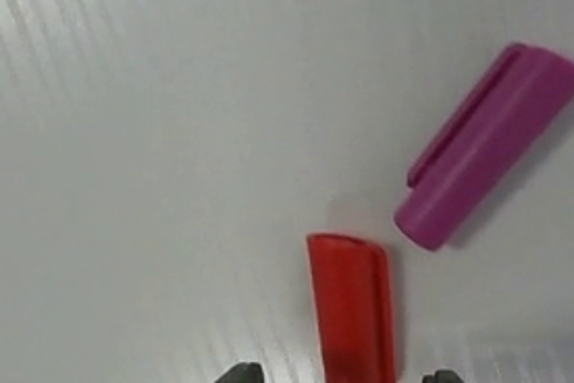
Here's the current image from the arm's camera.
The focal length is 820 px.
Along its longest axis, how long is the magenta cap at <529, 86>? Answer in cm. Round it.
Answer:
4 centimeters.
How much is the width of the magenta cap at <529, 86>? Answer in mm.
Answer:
13 millimeters.
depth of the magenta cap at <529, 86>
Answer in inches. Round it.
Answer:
5 inches.
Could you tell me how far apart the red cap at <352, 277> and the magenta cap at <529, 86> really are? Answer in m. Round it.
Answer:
0.05 meters.
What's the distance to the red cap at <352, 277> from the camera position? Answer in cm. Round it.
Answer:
15 centimeters.
